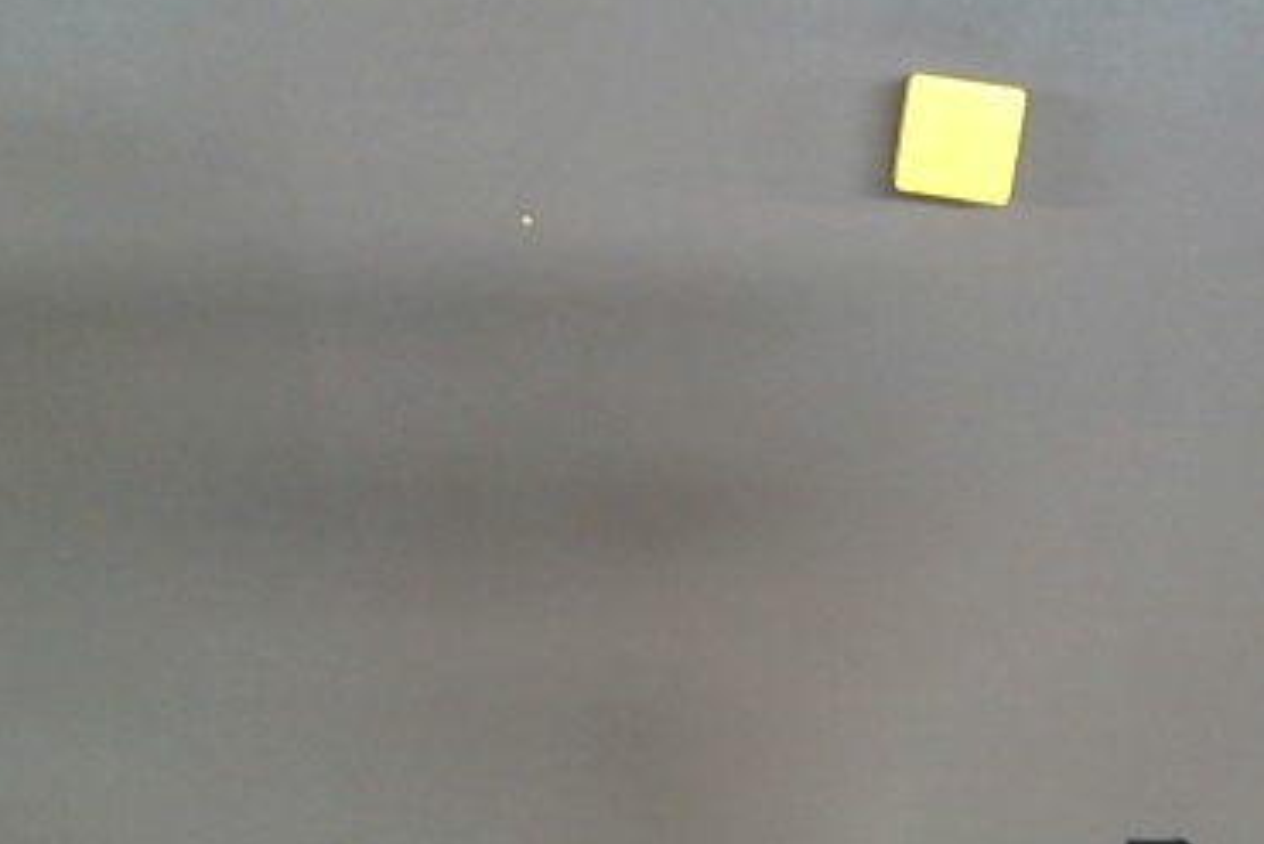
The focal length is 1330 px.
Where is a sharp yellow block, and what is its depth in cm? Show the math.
Location: (958, 124)
Endpoints: (903, 131), (1018, 148)
Apparent size = √((1018 - 903)² + (148 - 131)²) = 116 px
Actual size ≈ 4.9 cm
Depth = focal length × actual size / apparent size = 1330 × 4.9 / 116 = 56.2 cm
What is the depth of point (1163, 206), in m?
0.61
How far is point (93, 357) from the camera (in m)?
0.65
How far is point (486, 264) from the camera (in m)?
0.63
